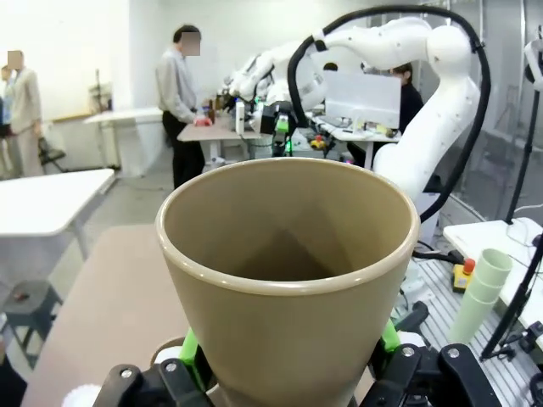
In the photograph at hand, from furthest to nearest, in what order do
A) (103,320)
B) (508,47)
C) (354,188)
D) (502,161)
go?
(502,161) > (508,47) > (103,320) > (354,188)

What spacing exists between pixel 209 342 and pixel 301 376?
2.8cm

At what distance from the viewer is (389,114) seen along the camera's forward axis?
197.6 centimetres

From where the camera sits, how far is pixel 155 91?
3856 millimetres

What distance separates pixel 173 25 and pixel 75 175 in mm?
4059

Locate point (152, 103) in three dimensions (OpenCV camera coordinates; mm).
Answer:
(-1571, -1405, 3754)

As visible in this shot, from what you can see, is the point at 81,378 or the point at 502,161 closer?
the point at 81,378

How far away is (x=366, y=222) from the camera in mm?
113

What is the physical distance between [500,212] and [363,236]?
332.2 cm

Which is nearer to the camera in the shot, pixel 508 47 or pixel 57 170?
pixel 508 47

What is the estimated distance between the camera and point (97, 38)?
353.6cm

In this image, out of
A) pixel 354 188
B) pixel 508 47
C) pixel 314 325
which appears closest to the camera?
pixel 314 325

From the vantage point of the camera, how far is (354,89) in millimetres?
2079

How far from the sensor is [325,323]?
0.219 ft

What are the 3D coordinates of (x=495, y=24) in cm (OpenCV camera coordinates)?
(221.9, -182.5, 206.0)

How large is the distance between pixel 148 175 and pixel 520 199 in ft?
13.704

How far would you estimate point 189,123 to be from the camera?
2.271m

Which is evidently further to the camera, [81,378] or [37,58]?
[37,58]

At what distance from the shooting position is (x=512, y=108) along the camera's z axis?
2.181m

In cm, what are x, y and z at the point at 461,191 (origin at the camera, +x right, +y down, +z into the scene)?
(221.6, -20.4, 313.1)

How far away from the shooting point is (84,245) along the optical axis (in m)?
1.149

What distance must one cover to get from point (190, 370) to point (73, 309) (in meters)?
0.611

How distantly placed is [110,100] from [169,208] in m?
4.185
